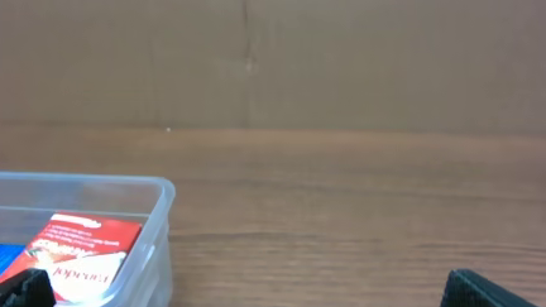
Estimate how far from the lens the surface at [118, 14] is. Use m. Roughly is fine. 0.59 metres
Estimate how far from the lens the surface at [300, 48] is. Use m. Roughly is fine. 0.60 metres
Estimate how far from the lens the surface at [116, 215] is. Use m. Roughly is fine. 0.32 metres
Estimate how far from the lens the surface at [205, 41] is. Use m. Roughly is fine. 0.60 metres
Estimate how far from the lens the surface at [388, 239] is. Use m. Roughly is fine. 0.40 metres
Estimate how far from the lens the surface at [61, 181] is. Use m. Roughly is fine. 0.32 metres
